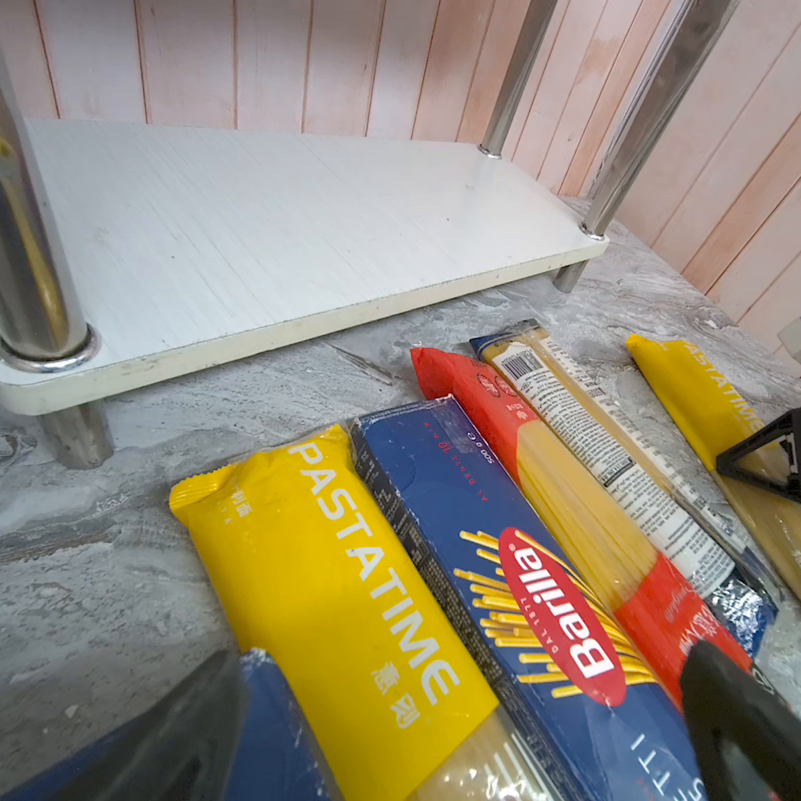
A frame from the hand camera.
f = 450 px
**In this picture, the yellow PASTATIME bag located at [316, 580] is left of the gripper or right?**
left

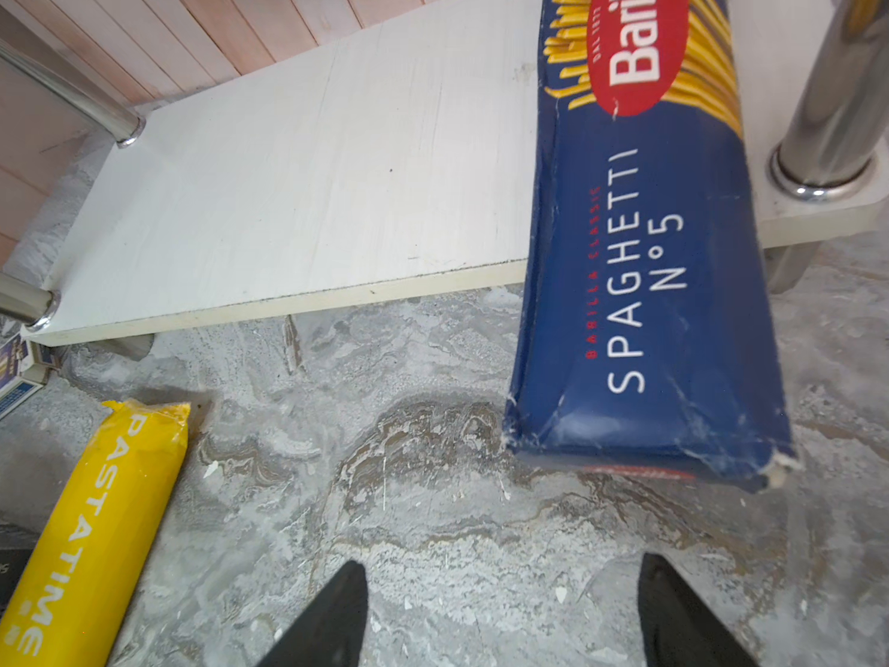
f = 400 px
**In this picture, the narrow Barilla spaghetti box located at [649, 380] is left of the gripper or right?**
right

